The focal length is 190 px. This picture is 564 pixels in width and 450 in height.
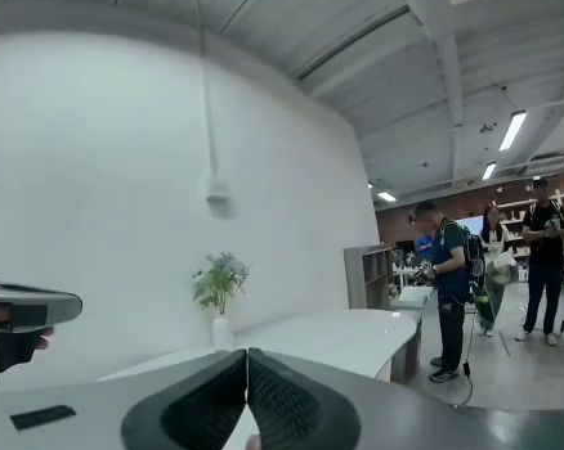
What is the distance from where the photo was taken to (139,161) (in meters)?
0.556

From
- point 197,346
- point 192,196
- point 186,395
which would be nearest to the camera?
point 186,395

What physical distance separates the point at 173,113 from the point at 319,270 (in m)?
1.098

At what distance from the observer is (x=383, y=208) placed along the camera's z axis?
4885 mm

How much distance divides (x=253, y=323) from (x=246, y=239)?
1.173 ft

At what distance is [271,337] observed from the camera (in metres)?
0.604

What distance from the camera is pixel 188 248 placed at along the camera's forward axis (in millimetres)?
620

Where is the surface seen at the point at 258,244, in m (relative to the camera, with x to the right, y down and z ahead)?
(-0.104, 0.087, 0.851)

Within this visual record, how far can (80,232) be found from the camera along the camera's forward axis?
0.382 meters

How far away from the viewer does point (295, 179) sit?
1.165m

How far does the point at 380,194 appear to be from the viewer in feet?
14.818

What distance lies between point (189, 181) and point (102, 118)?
15.81 inches

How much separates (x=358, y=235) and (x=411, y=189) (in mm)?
4001

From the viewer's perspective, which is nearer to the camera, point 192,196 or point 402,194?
point 192,196

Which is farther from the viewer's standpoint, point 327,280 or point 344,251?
point 344,251

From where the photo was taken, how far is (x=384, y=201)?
15.805 feet

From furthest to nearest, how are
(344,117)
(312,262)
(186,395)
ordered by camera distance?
(344,117)
(312,262)
(186,395)

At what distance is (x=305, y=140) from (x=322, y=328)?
3.972 ft

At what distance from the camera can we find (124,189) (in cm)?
50.2

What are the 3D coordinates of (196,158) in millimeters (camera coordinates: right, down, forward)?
(-332, -274, 721)

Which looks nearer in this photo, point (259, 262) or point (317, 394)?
point (317, 394)

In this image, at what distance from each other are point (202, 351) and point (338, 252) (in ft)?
3.582

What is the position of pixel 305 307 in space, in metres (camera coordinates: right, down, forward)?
(0.138, 0.443, 0.995)
